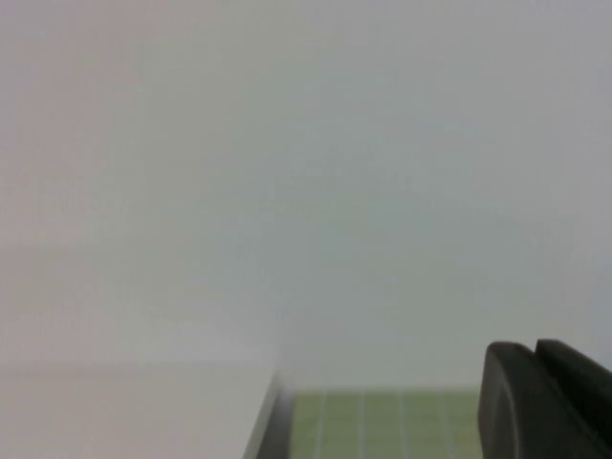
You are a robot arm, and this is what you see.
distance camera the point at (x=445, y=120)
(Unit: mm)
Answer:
Around 651 millimeters.
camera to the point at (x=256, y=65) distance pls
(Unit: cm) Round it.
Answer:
That's 67 centimeters.
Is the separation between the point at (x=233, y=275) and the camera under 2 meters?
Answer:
yes
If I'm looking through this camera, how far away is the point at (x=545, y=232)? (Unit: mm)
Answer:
Looks like 674 millimeters.
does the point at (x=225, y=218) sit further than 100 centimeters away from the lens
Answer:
no
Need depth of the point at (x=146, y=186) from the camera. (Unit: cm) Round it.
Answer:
Roughly 74 centimeters.
